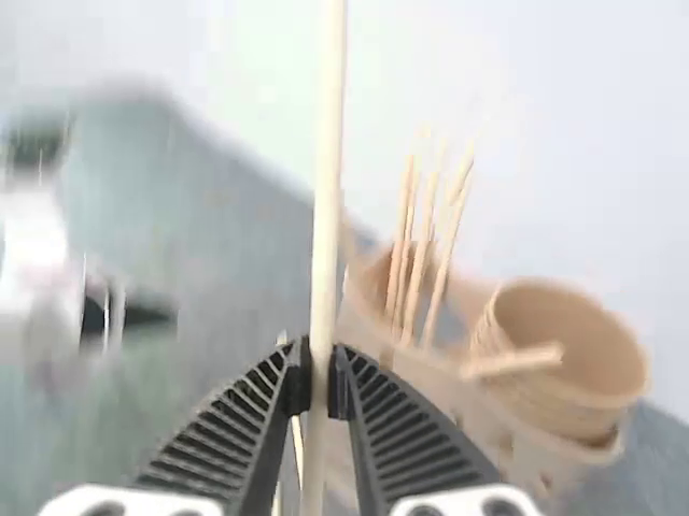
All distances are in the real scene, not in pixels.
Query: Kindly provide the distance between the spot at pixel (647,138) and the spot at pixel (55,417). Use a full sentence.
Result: The direct distance between the spot at pixel (647,138) and the spot at pixel (55,417) works out to 0.507 metres.
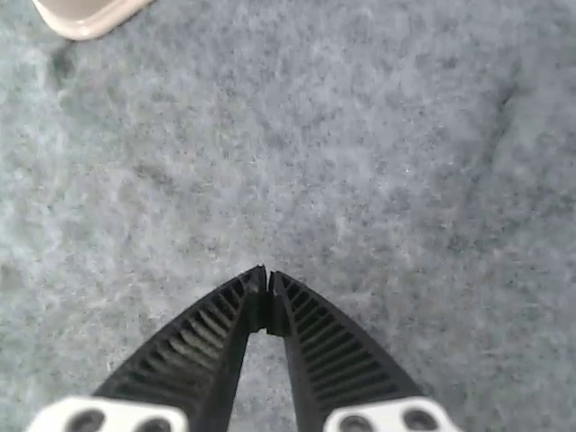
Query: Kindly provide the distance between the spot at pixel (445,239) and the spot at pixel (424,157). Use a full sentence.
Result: The direct distance between the spot at pixel (445,239) and the spot at pixel (424,157) works out to 0.029 metres.
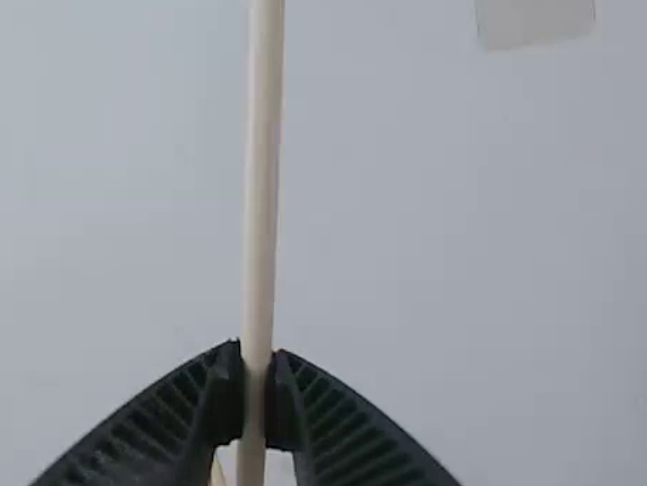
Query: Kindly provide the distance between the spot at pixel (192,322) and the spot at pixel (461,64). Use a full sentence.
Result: The direct distance between the spot at pixel (192,322) and the spot at pixel (461,64) works out to 0.233 metres.
